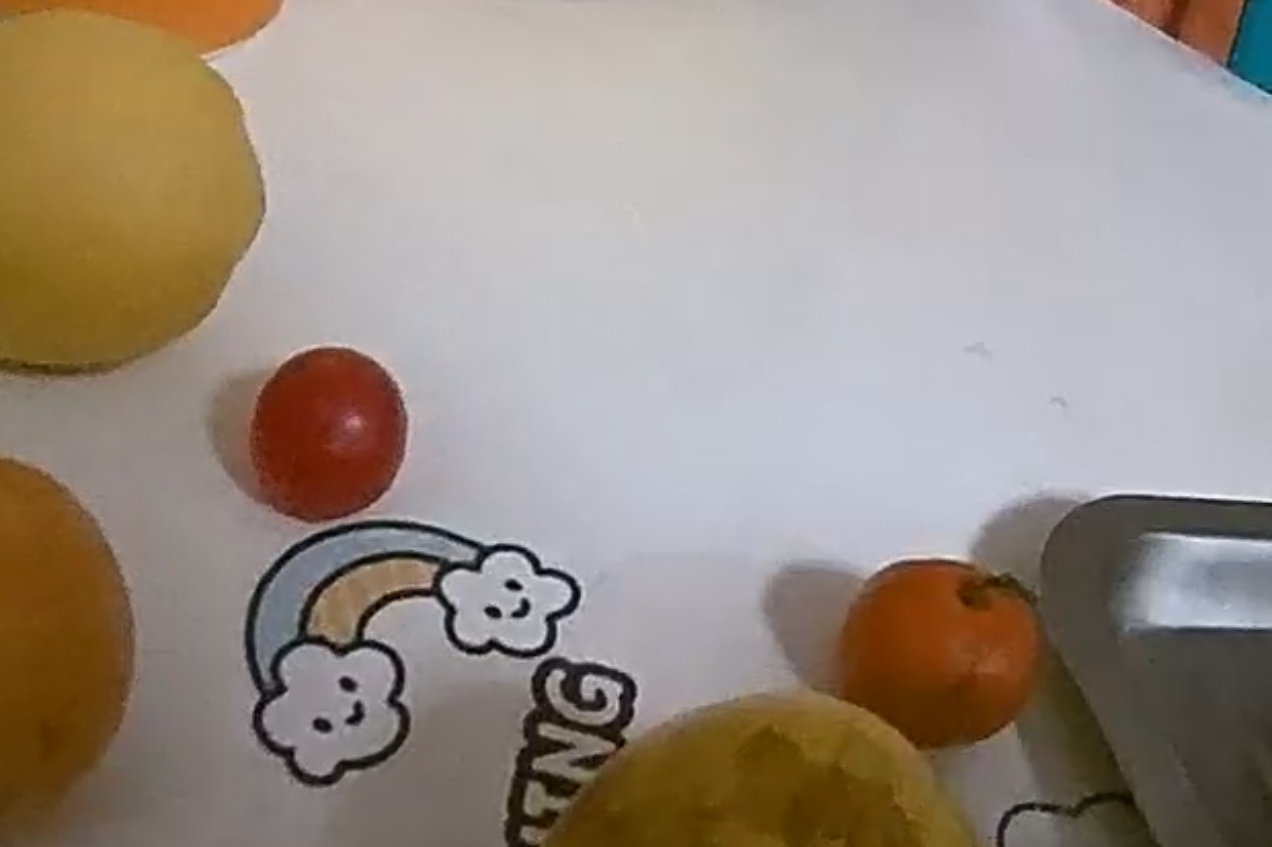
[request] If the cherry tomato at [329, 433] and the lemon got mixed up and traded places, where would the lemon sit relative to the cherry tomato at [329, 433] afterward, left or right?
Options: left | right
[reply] right
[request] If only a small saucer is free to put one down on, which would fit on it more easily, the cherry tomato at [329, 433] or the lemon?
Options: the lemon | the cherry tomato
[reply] the cherry tomato
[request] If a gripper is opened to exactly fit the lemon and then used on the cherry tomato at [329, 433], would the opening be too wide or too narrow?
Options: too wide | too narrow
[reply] too wide
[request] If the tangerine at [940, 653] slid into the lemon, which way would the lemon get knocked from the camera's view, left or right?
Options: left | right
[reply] left
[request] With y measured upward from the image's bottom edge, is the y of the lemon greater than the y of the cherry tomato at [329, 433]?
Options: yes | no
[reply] yes
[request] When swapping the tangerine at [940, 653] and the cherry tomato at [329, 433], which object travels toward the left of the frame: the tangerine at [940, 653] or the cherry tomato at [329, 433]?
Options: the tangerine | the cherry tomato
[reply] the tangerine
